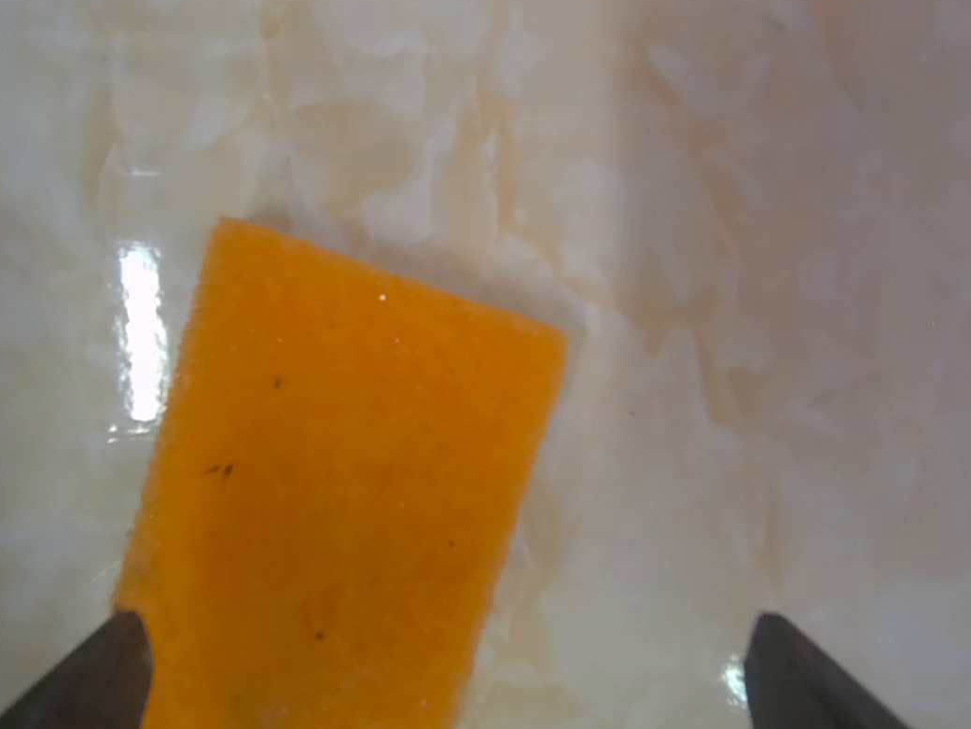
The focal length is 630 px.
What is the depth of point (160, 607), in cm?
11.4
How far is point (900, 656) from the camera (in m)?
0.147
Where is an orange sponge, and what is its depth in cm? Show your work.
Position in the image: (361, 395)
Endpoints: (136, 524), (483, 620)
Size in the image = √((483 - 136)² + (620 - 524)²) = 360 px
Real size ≈ 6.6 cm
Depth = focal length × real size / size in the image = 630 × 6.6 / 360 = 11.6 cm
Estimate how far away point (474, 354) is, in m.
0.115
